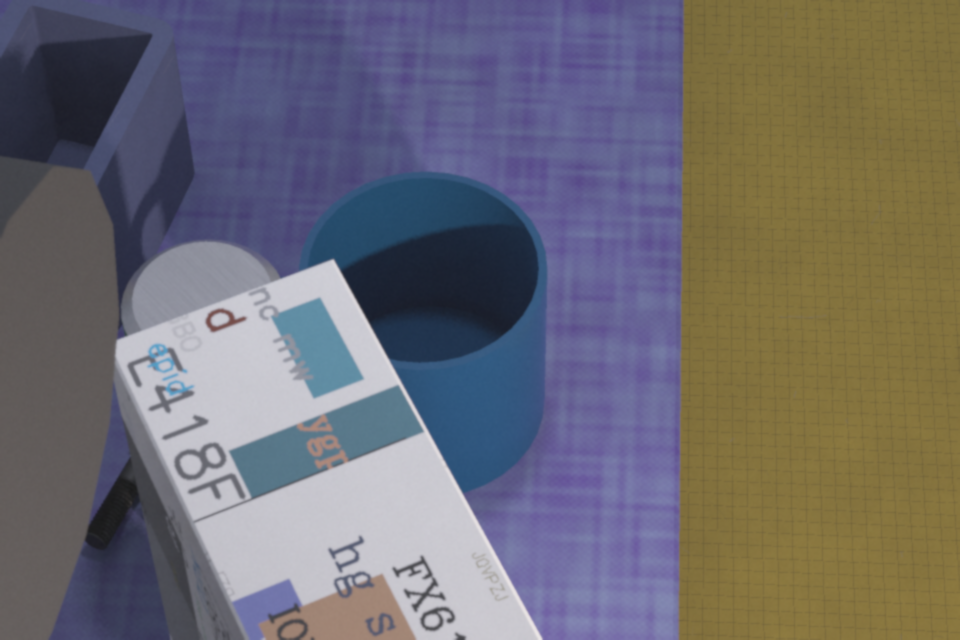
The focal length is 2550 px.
Input: Estimate depth: the mug located at column 448, row 302. No need to be exact.
Output: 97 cm
Input: So how far is the point at column 200, row 230 from the point at column 282, row 217? No need to be exact.
Output: 3 cm
Input: How far into the scene is the point at column 356, row 157, counting from the camera? No need to be exact.
Output: 102 cm
Input: closer to camera: the point at column 680, row 633 or the point at column 417, row 239?
Output: the point at column 417, row 239
Input: What distance separates the point at column 153, row 48 from the camera? No need to be exact.
Output: 95 cm
